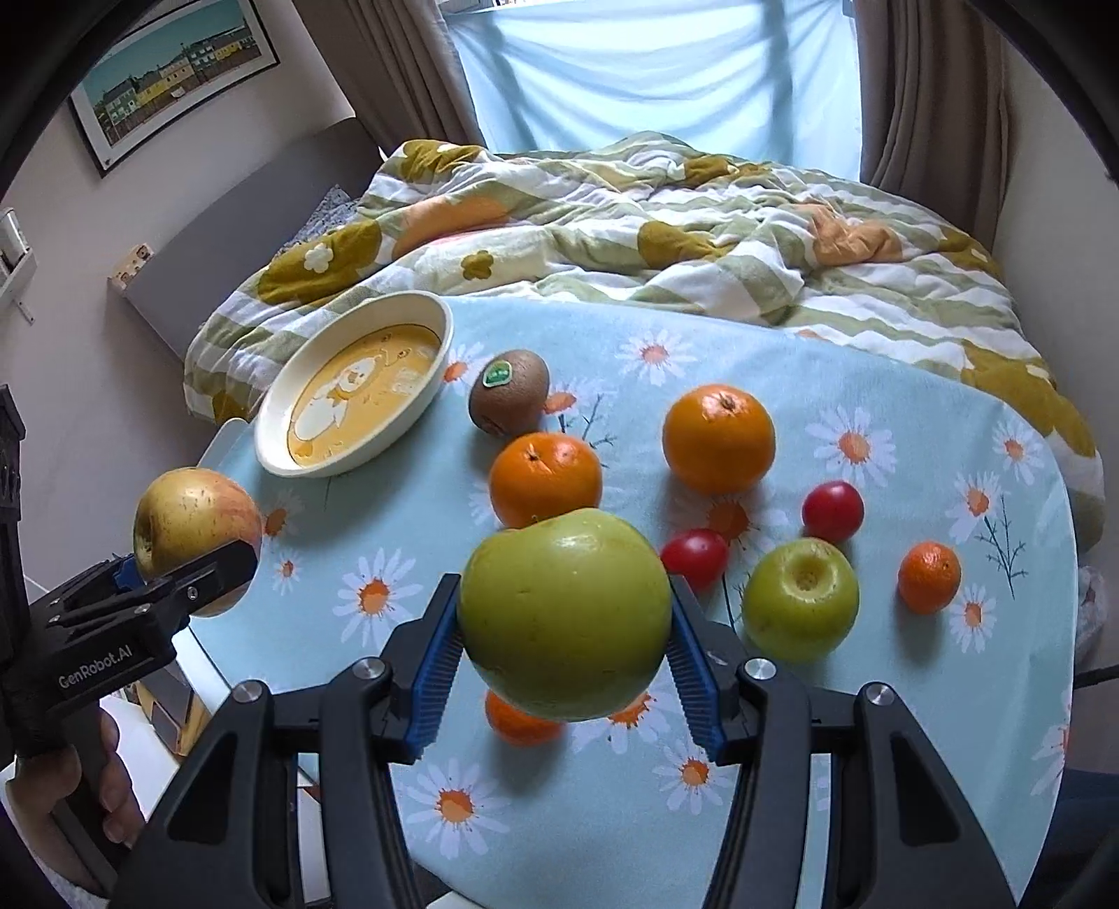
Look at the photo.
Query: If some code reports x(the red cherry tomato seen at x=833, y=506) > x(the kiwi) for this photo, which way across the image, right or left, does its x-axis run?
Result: Right
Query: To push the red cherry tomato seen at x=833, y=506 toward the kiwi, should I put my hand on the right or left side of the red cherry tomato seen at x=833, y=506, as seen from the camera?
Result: Right
